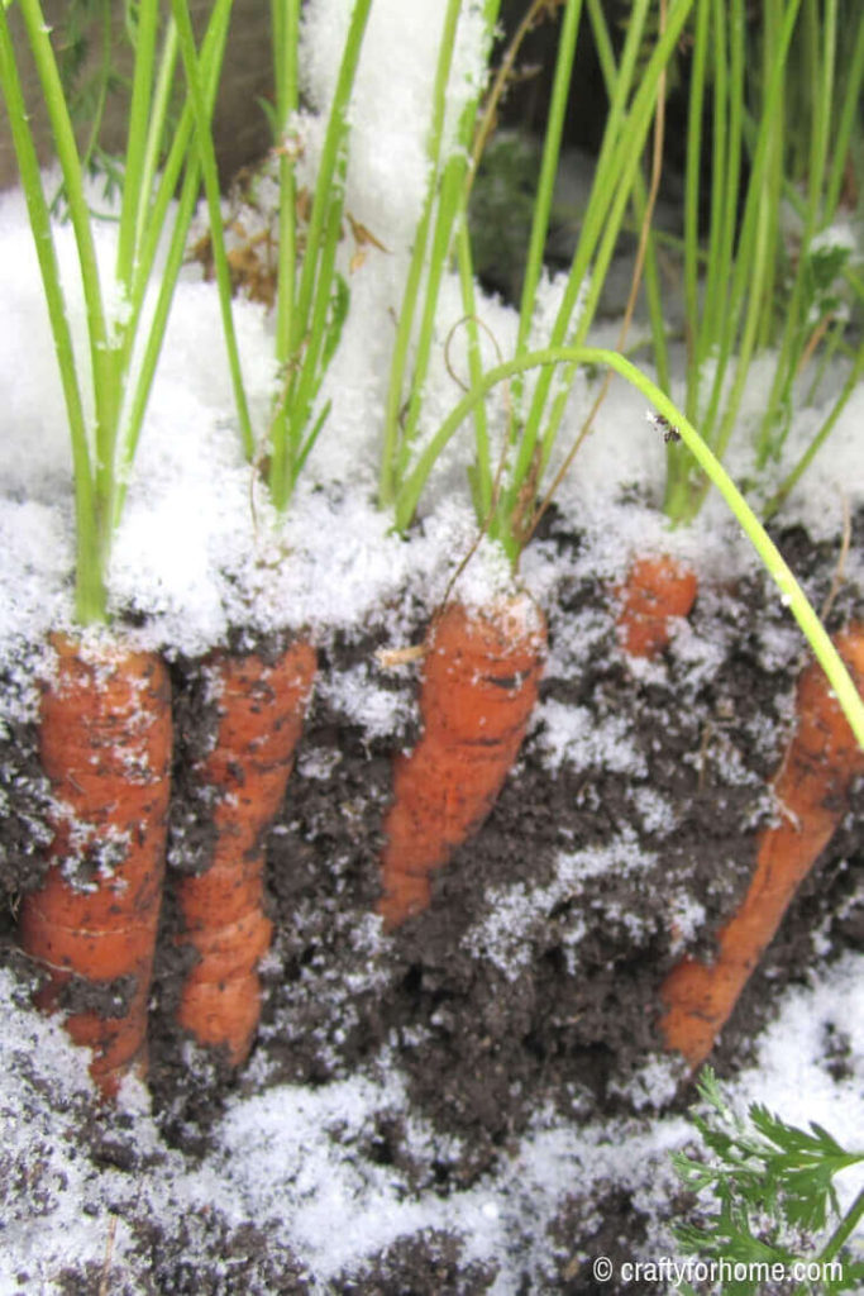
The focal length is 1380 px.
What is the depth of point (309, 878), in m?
0.459
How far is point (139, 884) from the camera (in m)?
0.415
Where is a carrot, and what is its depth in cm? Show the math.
Location: (105, 833)
Endpoints: (105, 651), (105, 1094)
Span in the image = 1094 - 651 = 443 px
Physical span ~ 13.0 cm
Distance from the camera = focal length * physical span / span in the image = 1380 * 13.0 / 443 = 40.5 cm
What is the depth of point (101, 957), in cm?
41.7
